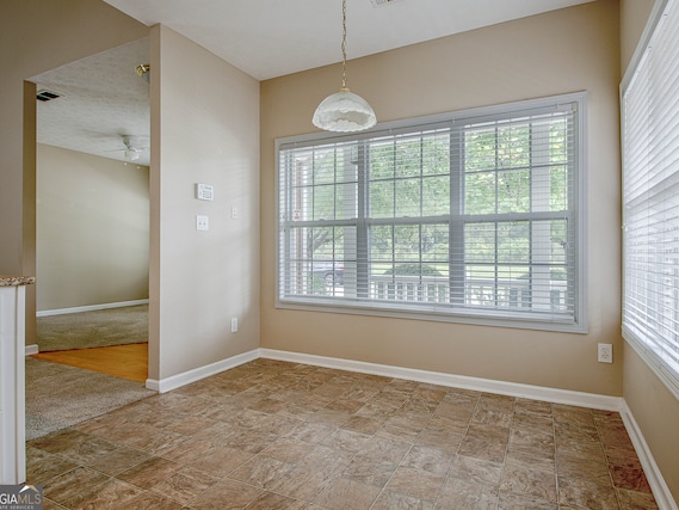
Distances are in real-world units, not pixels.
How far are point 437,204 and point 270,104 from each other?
6.46 feet

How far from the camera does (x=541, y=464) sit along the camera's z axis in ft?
6.19

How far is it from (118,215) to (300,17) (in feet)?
19.5

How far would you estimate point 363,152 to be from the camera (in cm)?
334

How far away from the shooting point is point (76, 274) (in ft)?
21.8

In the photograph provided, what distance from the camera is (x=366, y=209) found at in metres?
3.33

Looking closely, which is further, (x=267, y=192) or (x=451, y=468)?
(x=267, y=192)

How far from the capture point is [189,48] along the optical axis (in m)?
3.10

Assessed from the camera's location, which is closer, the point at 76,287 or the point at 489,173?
the point at 489,173

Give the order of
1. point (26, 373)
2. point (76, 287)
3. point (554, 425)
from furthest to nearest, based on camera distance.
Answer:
point (76, 287)
point (26, 373)
point (554, 425)

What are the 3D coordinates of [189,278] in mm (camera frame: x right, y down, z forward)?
(-1192, 190, 3113)

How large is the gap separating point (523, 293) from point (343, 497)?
73.0 inches

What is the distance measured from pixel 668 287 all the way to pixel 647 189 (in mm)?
570

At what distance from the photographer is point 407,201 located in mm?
3142

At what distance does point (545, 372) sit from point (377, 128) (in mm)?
2253

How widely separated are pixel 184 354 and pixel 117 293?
16.8 ft

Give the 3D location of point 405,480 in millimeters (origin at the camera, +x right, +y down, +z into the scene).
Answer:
(301, 1031, 1769)

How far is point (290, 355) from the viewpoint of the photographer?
3.70 m

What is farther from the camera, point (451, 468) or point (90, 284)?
point (90, 284)

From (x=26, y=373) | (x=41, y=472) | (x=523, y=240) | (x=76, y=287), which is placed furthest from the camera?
(x=76, y=287)

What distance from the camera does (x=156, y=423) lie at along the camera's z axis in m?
2.37

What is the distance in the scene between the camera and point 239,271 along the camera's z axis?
362 centimetres

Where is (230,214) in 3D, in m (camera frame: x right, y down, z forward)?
(-0.97, -0.36, 3.52)
